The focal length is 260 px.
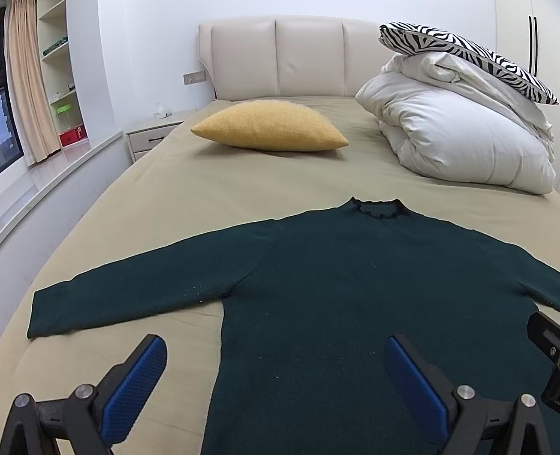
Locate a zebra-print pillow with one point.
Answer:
[466,54]

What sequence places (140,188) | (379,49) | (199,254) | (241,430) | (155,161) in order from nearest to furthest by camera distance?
(241,430), (199,254), (140,188), (155,161), (379,49)

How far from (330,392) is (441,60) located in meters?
0.72

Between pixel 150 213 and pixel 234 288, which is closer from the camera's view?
pixel 234 288

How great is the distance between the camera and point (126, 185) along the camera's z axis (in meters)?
0.60

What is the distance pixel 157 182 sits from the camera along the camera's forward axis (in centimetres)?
59.8

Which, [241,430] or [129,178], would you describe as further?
[129,178]

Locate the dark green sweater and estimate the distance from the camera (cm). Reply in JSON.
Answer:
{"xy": [338, 305], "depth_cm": 28.4}

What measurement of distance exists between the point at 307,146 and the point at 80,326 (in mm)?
630

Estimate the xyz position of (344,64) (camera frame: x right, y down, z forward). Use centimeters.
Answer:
(41.1, -104.8, 141.2)

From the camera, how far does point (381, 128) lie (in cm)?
89.1

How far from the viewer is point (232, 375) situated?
0.733 ft

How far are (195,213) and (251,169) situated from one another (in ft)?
0.68

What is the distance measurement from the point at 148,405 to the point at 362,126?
109.5 centimetres

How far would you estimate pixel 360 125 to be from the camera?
100.1 centimetres

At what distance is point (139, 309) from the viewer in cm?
28.5

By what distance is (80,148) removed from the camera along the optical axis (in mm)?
1464

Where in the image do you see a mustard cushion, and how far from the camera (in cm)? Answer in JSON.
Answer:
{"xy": [269, 127], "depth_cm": 65.1}

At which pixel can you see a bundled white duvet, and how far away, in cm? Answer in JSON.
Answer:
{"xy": [458, 134], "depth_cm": 48.7}

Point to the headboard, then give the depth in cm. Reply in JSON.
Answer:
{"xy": [308, 56], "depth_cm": 143.9}

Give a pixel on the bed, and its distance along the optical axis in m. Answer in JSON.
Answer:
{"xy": [170, 194], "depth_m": 0.540}

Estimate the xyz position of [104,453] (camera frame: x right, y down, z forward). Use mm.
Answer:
(-44, 54, 36)

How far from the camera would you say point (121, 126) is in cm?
161.3
